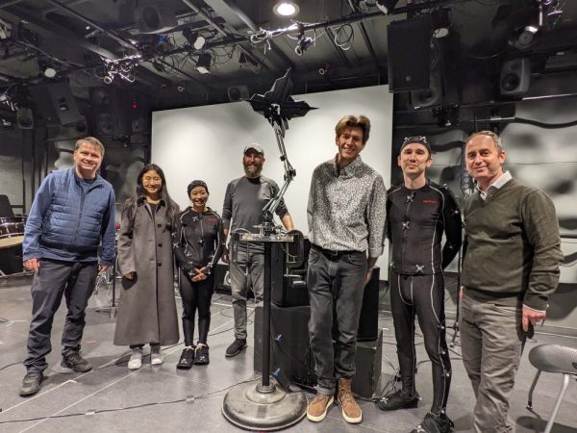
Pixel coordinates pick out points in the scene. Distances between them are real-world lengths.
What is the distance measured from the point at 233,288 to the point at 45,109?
499cm

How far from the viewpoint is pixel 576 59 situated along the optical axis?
3689 millimetres

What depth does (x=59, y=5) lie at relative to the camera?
11.6ft

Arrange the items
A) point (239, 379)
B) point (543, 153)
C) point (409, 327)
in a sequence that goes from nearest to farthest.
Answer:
point (409, 327) < point (239, 379) < point (543, 153)

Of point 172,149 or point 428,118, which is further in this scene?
point 172,149

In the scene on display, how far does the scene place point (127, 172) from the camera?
625 cm

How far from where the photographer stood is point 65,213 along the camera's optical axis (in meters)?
2.29

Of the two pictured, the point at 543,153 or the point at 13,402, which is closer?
the point at 13,402

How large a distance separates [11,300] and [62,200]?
3.14 meters

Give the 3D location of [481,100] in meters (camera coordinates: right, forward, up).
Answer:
(2.23, 3.80, 1.34)

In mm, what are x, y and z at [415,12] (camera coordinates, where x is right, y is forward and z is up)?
(1239, 3205, 1978)

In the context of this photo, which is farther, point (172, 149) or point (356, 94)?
point (172, 149)

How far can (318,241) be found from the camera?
1885mm

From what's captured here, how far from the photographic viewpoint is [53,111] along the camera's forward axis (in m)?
5.42

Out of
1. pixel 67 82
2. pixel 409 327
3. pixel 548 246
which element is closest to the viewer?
pixel 548 246

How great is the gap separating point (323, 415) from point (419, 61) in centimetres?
308

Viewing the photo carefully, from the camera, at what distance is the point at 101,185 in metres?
2.48

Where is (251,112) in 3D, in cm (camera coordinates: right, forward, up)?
(-56, 496, 157)

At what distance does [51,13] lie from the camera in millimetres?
3977

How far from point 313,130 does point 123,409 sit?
372cm

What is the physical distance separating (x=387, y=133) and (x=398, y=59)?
3.57ft

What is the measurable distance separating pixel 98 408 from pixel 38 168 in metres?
6.74

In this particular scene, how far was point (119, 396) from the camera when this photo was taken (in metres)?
2.13
